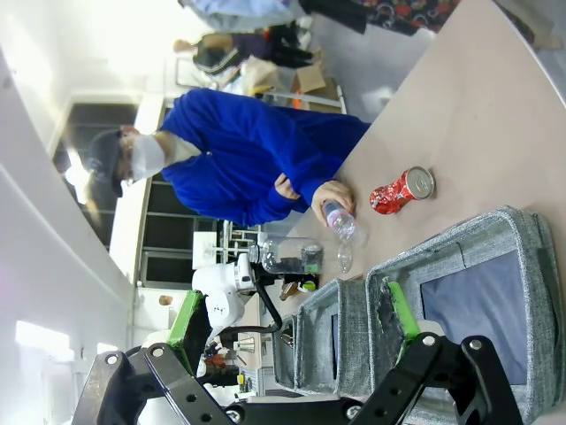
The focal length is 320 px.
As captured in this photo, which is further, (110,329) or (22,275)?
(110,329)

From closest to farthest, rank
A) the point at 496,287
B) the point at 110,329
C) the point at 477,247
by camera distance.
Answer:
the point at 496,287 → the point at 477,247 → the point at 110,329

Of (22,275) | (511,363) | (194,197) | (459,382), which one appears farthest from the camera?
(22,275)

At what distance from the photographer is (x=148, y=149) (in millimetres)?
857

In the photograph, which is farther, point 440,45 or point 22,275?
point 22,275

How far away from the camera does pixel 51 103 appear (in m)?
3.463

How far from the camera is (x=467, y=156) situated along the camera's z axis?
1.301ft

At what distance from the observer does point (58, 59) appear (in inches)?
130.49

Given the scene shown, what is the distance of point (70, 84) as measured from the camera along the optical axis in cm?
392.4

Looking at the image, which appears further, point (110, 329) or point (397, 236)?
point (110, 329)

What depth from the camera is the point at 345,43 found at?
2.674 m

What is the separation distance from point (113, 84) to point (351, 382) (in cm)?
540.7

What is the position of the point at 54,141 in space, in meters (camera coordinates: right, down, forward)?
(-3.199, -1.085, 3.623)

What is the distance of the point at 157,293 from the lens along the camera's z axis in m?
5.792

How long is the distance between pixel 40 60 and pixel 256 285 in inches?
172.61

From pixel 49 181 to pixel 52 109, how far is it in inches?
63.43

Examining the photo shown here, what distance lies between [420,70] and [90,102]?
5581mm

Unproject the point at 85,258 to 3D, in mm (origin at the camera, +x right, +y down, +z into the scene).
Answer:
(-2513, 494, 3548)

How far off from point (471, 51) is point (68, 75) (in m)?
5.216

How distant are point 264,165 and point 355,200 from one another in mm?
382

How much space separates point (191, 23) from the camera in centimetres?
362.0

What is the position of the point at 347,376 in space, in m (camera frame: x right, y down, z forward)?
(0.106, 0.262, 0.488)

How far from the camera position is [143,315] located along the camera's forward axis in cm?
549.7
